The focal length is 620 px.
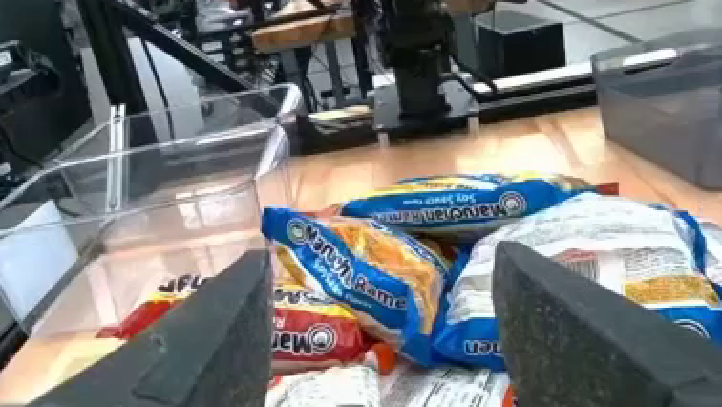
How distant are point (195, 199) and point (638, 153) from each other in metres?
0.404

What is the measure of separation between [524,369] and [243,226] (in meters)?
0.362

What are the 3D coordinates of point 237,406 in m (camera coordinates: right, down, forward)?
(-0.016, 0.026, 0.080)

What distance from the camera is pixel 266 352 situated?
0.323 ft

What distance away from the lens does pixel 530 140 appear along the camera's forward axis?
676 millimetres

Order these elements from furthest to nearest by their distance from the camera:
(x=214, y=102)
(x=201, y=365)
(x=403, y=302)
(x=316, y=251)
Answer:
1. (x=214, y=102)
2. (x=316, y=251)
3. (x=403, y=302)
4. (x=201, y=365)

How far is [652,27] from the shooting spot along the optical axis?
3.989 metres

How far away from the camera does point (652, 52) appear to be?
60.3cm

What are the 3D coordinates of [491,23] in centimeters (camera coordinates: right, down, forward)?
(57.1, -79.2, 273.0)

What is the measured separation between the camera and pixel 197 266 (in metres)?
0.457

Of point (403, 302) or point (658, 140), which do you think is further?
point (658, 140)

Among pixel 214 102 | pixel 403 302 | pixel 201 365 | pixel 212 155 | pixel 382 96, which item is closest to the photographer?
pixel 201 365

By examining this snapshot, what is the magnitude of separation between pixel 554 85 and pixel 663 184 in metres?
0.291

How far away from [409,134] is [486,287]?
0.436 metres

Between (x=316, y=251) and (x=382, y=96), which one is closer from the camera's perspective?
(x=316, y=251)

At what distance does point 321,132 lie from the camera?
76.5cm

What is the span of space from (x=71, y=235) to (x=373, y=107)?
1.654 feet

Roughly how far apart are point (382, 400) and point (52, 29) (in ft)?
15.535

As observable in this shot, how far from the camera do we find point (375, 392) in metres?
0.284

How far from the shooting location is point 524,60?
2601mm

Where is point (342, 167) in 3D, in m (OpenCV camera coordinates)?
(-0.022, -0.042, 0.707)

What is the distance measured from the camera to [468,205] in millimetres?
382

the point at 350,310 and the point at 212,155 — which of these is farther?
the point at 212,155
